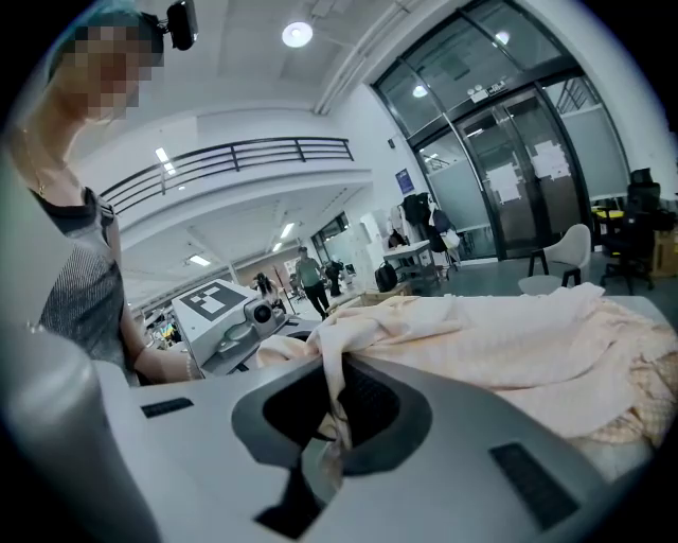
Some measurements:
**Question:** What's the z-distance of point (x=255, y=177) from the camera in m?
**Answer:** 2.16

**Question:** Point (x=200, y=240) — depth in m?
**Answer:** 2.69

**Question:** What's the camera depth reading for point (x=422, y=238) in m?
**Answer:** 2.60

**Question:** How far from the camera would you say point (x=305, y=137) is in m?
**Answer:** 2.72

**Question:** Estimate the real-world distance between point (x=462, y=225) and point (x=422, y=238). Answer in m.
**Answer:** 0.89

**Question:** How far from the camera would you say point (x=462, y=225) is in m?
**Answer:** 2.47

